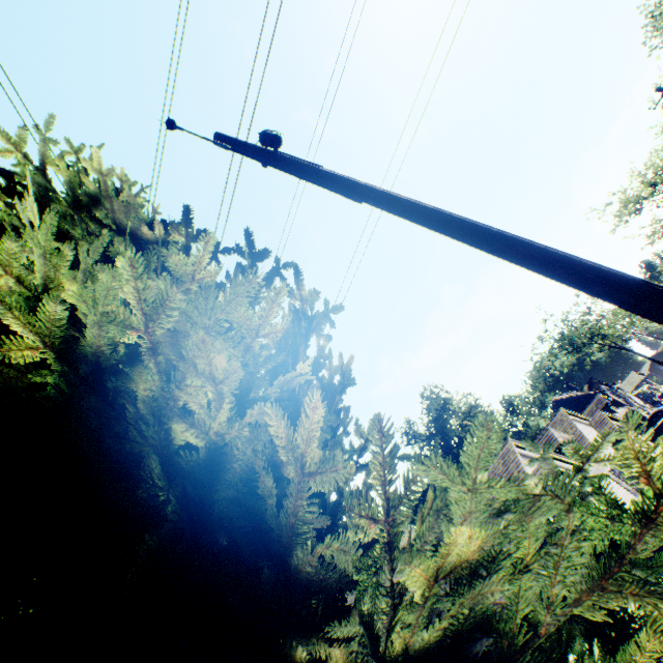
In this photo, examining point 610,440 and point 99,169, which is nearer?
point 610,440

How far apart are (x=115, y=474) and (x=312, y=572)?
2.93 ft

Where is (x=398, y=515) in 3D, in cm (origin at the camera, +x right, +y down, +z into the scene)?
(22, 60, 108)

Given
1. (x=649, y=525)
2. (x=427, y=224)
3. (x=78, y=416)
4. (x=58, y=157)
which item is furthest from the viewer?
(x=58, y=157)

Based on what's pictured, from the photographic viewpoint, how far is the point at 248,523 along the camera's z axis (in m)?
1.40

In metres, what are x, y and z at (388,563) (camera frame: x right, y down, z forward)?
(0.18, 0.73, 1.05)

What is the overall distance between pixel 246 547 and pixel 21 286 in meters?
1.79

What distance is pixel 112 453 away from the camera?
1.37 meters

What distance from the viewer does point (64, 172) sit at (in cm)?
351

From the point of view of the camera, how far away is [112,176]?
11.7ft

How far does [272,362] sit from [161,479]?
34.6 inches

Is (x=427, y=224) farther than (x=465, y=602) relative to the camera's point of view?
Yes

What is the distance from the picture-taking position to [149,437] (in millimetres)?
1414

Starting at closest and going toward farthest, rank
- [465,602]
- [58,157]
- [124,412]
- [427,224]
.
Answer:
[465,602], [124,412], [427,224], [58,157]

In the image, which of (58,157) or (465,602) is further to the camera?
(58,157)

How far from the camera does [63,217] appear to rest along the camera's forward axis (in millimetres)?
3582

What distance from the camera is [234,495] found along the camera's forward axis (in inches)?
55.9

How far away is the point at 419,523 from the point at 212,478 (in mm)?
1225

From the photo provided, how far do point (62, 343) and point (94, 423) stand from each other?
31.4 inches

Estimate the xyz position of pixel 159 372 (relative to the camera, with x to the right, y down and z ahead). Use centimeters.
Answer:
(-79, 19, 151)

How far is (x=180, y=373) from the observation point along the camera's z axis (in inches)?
58.4

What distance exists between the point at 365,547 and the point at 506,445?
26226 millimetres

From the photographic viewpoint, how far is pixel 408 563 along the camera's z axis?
1.04 meters
